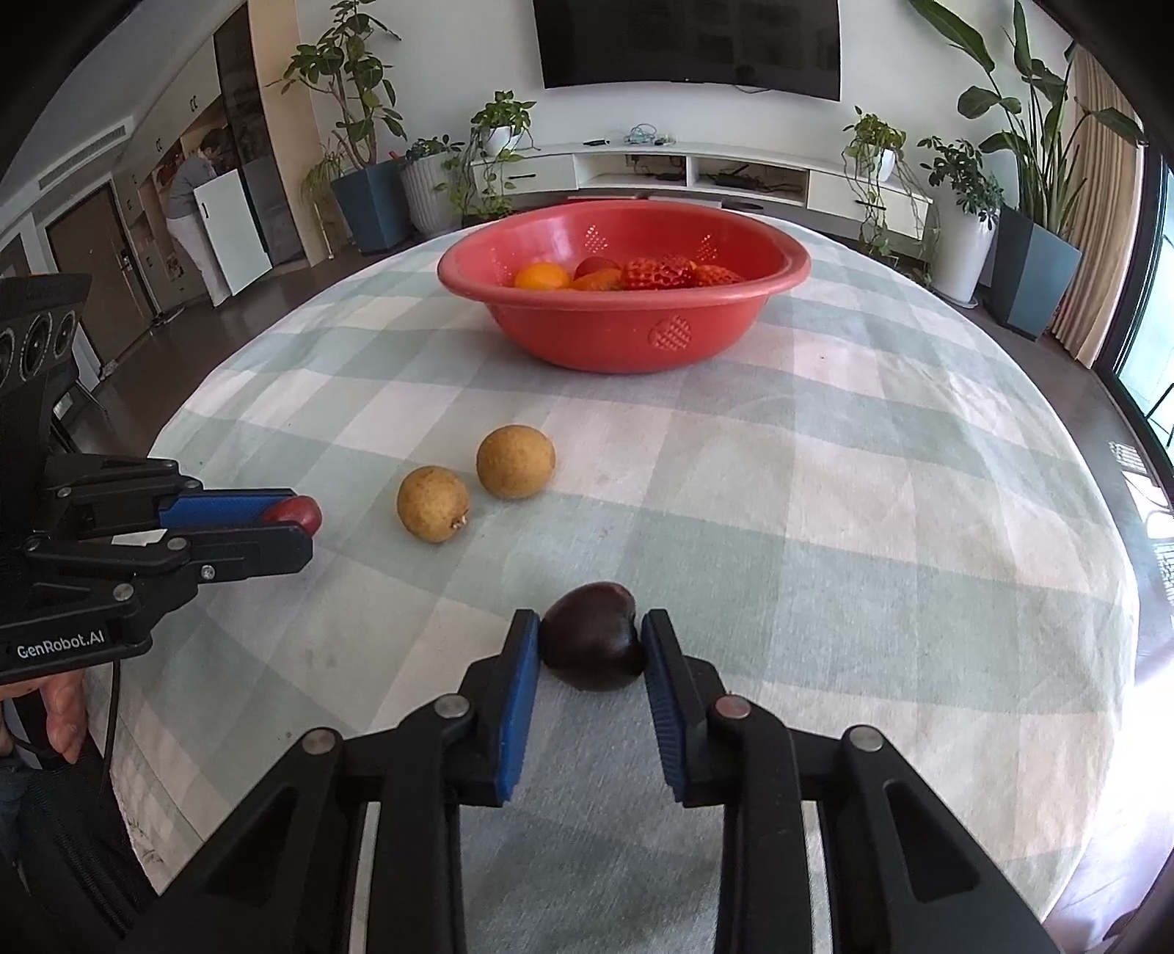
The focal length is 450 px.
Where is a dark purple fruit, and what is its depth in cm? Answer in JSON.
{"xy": [588, 643], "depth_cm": 10.9}
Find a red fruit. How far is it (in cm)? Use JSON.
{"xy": [303, 511], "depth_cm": 13.6}
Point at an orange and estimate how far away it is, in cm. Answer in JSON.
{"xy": [544, 276], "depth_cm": 23.6}
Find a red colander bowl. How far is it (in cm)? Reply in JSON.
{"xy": [613, 332], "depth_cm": 17.3}
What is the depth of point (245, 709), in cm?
11.7
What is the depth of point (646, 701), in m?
0.117
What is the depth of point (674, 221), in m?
0.261
